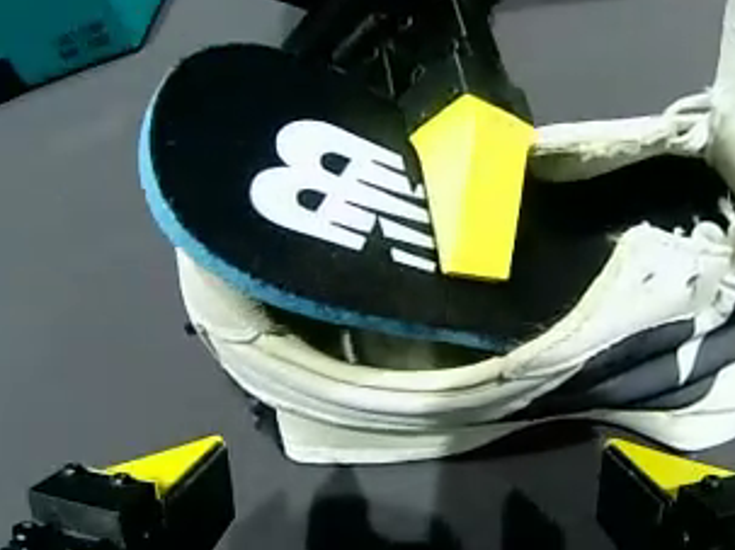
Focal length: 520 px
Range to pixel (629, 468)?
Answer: 8.9 centimetres.
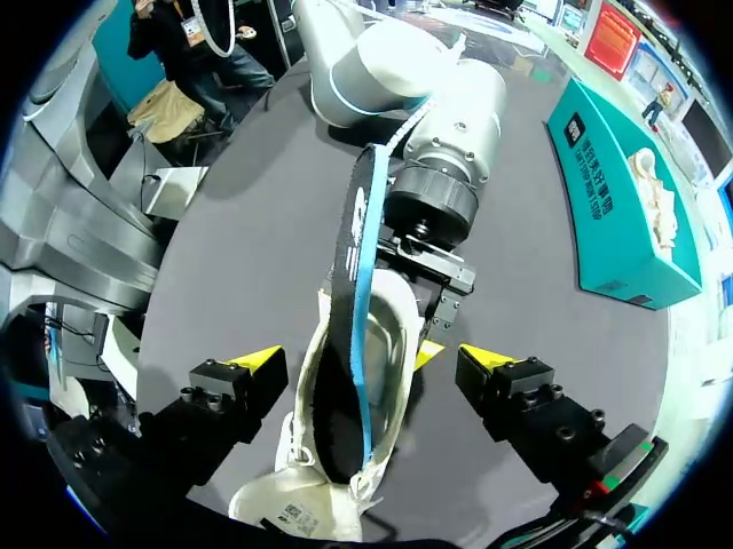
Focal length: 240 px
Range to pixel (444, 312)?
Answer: 20.9 centimetres.
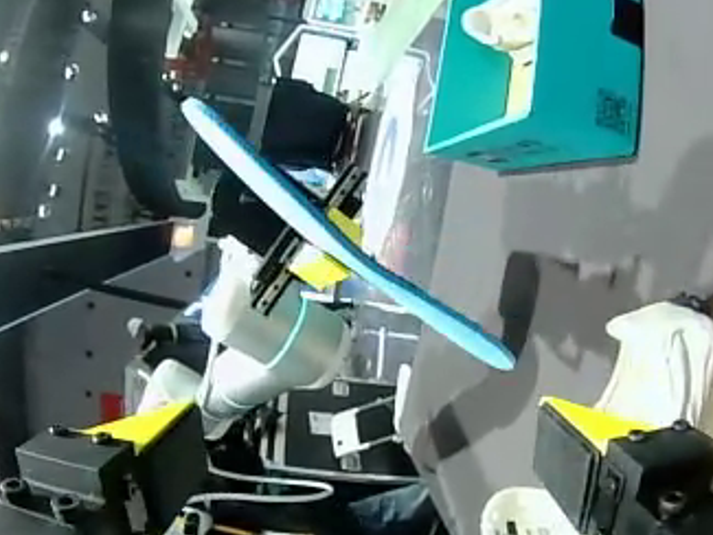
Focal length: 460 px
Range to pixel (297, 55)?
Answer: 700.0 centimetres.
